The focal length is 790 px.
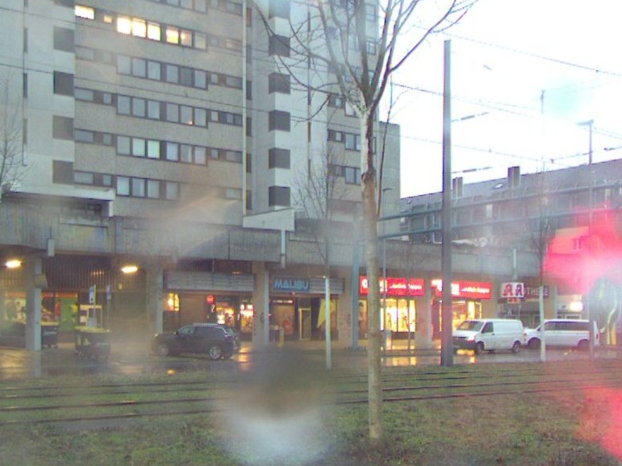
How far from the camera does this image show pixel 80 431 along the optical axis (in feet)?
25.9

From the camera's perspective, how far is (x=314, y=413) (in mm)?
10221

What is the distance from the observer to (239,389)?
1338 cm

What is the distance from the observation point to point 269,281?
48.4 meters

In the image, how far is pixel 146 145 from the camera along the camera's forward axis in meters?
56.6

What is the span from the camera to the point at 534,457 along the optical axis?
7.65 meters

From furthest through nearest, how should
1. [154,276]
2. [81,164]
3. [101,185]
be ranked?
[81,164], [101,185], [154,276]

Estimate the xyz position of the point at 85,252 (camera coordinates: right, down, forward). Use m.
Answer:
(-13.38, 1.05, 45.96)

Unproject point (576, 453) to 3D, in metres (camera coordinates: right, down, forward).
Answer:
(2.35, 1.94, 7.72)

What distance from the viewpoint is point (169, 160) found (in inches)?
2273

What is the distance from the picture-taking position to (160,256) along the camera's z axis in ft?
116

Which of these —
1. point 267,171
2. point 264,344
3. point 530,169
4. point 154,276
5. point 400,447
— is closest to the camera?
point 400,447

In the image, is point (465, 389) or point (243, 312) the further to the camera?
point (243, 312)

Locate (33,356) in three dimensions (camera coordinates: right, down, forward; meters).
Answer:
(-13.82, 5.90, 37.84)

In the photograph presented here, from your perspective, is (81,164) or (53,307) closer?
(53,307)

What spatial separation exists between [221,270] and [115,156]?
1376cm

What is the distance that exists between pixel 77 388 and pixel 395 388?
5.52 meters

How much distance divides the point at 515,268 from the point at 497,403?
2002 inches

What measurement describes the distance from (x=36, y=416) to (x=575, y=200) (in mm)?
31378

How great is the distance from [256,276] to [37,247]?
48.2 ft

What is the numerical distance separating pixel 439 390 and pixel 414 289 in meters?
44.2

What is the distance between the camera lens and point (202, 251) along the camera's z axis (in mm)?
43395

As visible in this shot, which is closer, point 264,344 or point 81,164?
point 264,344
